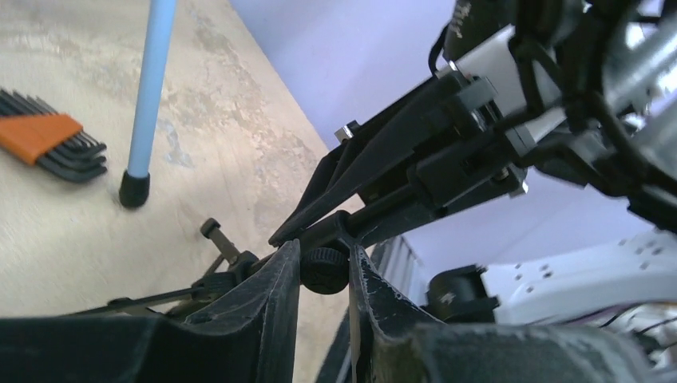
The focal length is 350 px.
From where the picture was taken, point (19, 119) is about 8.4 in away.
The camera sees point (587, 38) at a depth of 5.3 in.
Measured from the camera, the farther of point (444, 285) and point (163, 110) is point (444, 285).
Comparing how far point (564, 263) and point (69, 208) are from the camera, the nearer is point (69, 208).
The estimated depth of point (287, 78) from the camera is 27.4 in.
